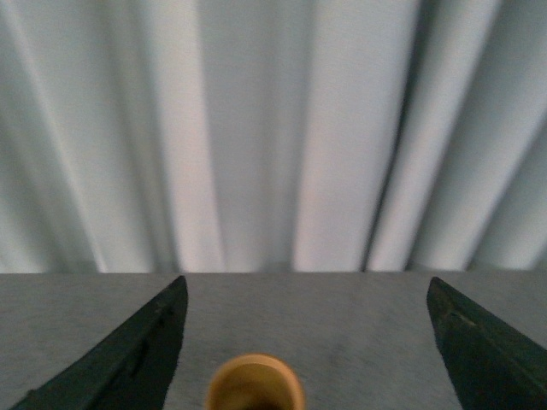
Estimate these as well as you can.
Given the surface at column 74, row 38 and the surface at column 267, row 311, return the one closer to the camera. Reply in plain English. It's the surface at column 74, row 38.
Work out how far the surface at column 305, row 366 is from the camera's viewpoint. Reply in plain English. It's about 44.5 cm away.
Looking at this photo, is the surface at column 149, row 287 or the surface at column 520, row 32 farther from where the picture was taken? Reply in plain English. The surface at column 149, row 287, it's more distant.
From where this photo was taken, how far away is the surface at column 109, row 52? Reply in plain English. It's roughly 37.8 cm from the lens.
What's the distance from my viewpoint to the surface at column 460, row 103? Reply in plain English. About 41.2 cm from the camera.
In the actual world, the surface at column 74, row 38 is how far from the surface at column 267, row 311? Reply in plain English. It comes to 42.0 cm.
